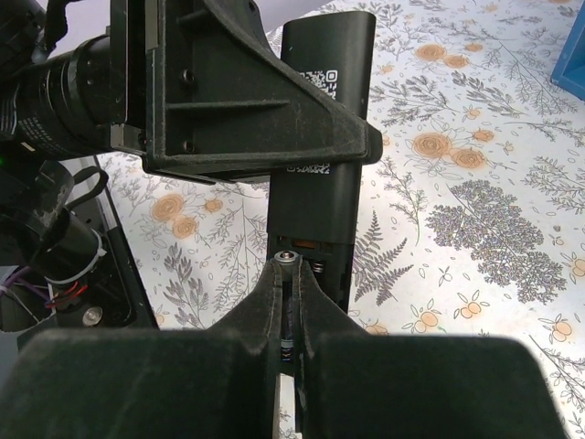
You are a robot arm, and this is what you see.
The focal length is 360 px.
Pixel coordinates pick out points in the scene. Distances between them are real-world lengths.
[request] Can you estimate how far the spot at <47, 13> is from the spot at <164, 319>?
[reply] 0.245 m
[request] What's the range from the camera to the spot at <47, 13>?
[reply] 0.170 m
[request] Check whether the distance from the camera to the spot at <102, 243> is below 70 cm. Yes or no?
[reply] Yes
